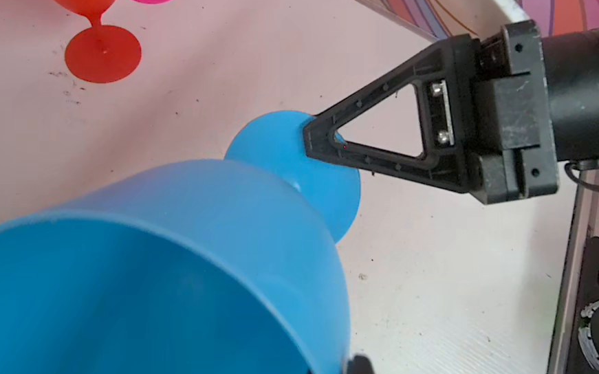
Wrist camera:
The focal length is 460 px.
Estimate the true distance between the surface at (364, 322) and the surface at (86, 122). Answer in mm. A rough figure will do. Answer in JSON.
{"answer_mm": 320}
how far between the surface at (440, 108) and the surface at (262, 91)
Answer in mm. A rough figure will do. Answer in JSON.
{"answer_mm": 330}
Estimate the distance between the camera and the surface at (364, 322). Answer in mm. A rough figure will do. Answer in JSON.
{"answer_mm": 424}
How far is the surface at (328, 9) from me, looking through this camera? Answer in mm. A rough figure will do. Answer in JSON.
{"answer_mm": 583}
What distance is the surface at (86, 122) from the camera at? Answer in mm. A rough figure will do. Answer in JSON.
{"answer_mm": 466}
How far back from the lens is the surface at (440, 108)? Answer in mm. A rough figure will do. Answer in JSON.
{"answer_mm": 207}
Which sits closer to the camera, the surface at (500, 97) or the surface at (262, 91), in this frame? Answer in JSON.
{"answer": "surface at (500, 97)"}
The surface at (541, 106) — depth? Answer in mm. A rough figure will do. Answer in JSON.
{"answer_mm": 171}
